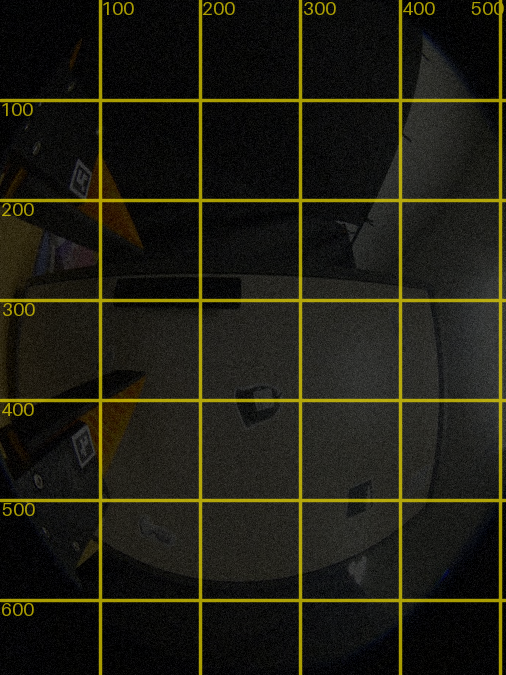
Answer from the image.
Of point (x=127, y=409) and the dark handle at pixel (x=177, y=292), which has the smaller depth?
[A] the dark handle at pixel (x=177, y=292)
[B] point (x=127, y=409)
[B]
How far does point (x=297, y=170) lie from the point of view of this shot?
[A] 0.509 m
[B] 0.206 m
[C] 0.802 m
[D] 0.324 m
[C]
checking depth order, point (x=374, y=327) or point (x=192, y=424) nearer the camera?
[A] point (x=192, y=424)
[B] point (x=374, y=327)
[A]
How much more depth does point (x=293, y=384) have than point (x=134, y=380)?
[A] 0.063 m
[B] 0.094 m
[B]
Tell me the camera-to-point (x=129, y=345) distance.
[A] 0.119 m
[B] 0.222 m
[B]
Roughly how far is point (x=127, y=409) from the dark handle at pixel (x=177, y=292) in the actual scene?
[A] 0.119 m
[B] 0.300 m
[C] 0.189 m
[A]
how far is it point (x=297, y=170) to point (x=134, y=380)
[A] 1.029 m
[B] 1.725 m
[A]
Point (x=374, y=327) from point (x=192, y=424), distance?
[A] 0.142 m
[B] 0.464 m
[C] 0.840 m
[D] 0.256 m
[D]
